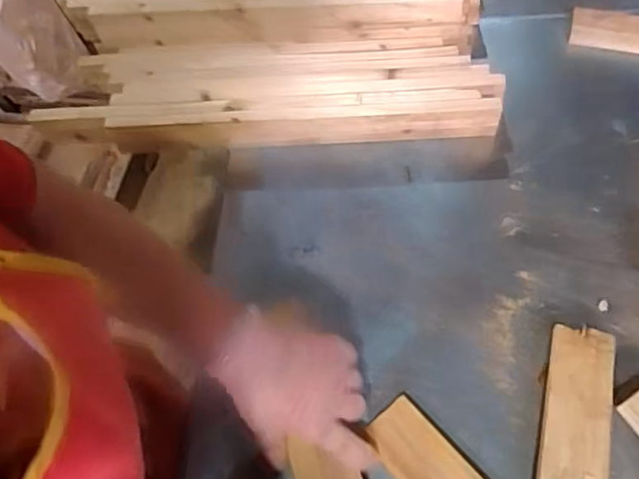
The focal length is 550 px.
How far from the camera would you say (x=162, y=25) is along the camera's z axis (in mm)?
769

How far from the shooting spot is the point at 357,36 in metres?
0.748

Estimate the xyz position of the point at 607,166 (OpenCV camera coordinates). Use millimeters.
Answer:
(378, -95, 687)

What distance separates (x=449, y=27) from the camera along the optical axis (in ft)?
2.386

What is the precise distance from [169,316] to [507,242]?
15.78 inches

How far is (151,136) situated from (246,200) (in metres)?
0.157

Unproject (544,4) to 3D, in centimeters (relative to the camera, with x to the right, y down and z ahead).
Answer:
(37.1, -38.8, 85.7)

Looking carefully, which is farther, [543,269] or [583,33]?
[583,33]

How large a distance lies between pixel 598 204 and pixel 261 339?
45.2cm

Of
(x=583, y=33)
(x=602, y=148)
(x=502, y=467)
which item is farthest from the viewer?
(x=583, y=33)

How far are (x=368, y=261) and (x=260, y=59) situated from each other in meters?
0.323

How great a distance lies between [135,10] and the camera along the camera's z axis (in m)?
0.755

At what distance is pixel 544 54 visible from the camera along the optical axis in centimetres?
77.4

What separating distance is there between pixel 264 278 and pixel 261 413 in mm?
202

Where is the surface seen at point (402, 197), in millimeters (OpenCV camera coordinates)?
(108, -55, 704)

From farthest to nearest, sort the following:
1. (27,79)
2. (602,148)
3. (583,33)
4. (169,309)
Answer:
(27,79), (583,33), (602,148), (169,309)

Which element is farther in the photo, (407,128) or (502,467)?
(407,128)

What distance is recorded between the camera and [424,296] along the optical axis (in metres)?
0.636

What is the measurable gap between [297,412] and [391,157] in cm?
36.6

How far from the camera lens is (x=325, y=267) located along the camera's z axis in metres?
0.680

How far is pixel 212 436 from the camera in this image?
0.624 meters

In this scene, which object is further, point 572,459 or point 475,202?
point 475,202

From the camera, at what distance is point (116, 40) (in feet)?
2.675
